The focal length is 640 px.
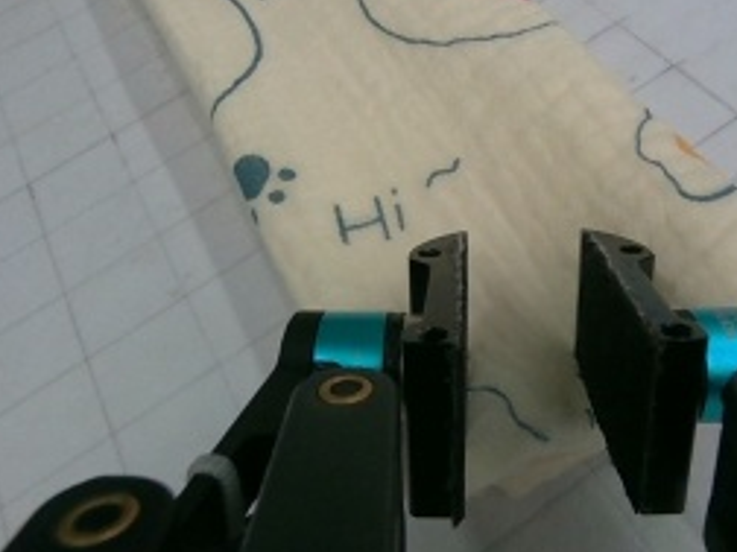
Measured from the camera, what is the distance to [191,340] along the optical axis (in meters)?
0.14

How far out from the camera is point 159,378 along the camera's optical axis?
0.14 m

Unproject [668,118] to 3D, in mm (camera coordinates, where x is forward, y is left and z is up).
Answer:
(129, -65, 34)

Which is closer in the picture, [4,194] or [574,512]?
[574,512]

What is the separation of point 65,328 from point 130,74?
0.253 ft

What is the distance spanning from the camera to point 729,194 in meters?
0.10

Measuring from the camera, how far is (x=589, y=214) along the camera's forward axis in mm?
104

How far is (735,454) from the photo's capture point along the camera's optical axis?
0.06 meters

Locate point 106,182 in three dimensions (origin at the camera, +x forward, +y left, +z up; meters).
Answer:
(0.167, 0.064, 0.023)

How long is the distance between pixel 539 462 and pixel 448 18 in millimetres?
108

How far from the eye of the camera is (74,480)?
130 mm

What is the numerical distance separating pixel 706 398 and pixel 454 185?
6.5 cm

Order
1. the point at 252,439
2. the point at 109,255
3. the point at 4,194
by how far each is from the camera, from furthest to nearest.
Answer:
the point at 4,194 → the point at 109,255 → the point at 252,439

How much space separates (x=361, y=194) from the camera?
0.13m

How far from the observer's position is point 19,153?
182 millimetres

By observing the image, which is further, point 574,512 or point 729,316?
point 574,512

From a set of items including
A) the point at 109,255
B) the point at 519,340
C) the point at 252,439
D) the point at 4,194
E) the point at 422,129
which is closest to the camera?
the point at 252,439

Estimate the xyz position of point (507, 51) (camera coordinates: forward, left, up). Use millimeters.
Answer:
(137, -31, 50)

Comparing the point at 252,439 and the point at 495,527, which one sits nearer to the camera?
the point at 252,439

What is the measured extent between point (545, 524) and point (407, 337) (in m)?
0.05

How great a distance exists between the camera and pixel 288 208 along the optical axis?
13.6 cm

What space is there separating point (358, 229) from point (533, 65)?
0.05 metres

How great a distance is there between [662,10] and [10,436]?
17.1 cm
